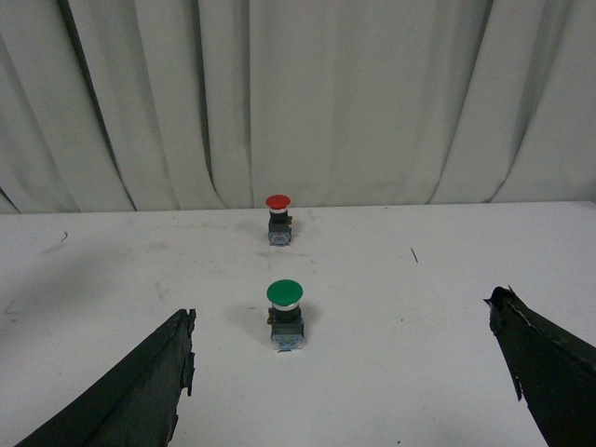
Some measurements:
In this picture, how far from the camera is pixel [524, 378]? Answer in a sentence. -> The z-distance from the camera to pixel [524, 378] is 89 mm.
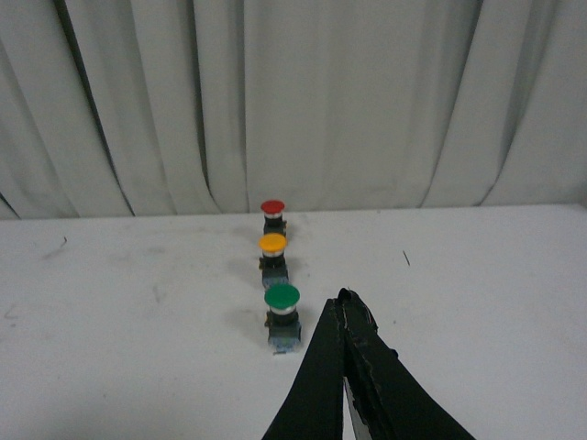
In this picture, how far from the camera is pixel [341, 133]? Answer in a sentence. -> The z-distance from the camera to pixel [341, 133] is 607 mm.
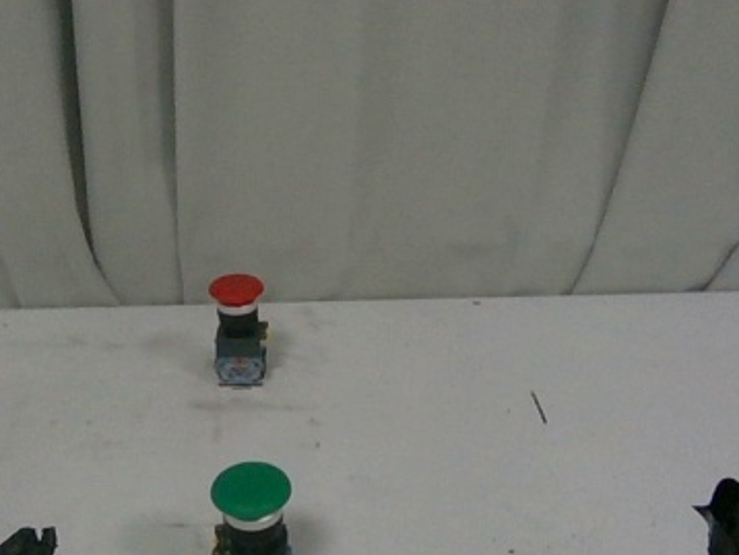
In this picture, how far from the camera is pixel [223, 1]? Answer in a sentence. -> The z-distance from the camera to pixel [223, 1] is 554 mm.
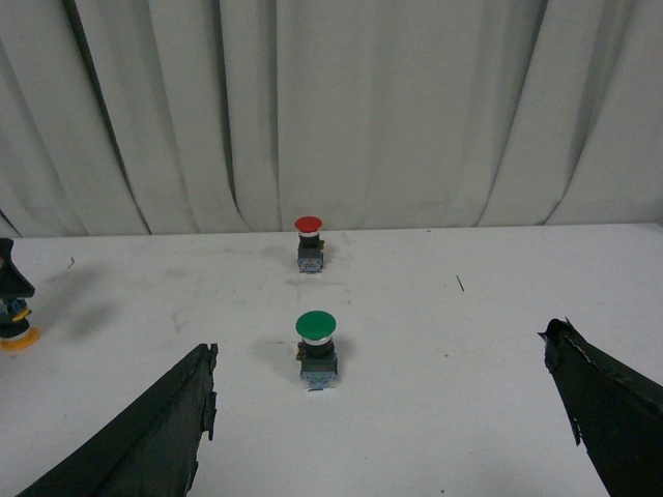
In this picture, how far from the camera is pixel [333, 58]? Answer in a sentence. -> The z-distance from the camera to pixel [333, 58] is 532 mm.
